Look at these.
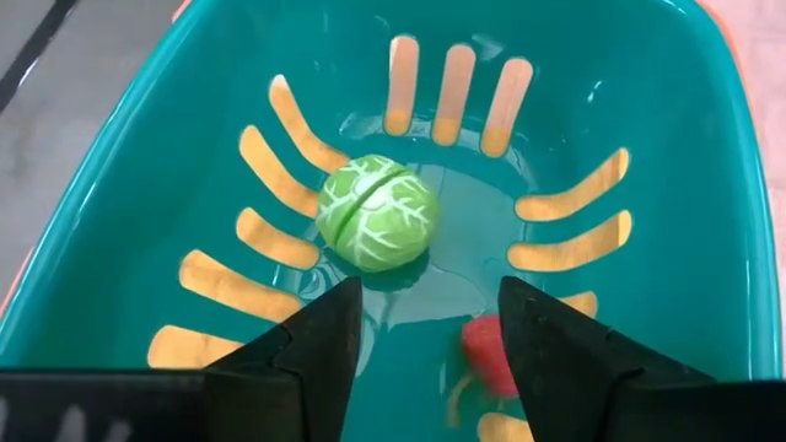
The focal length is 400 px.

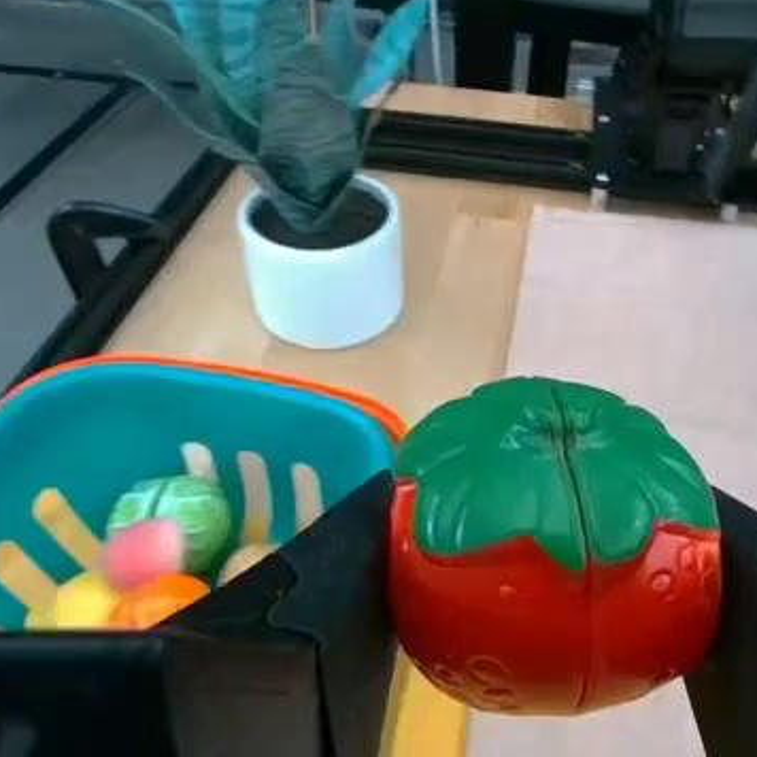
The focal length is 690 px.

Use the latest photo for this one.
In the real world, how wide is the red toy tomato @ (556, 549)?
In reality, the red toy tomato @ (556, 549) is 3.8 cm wide.

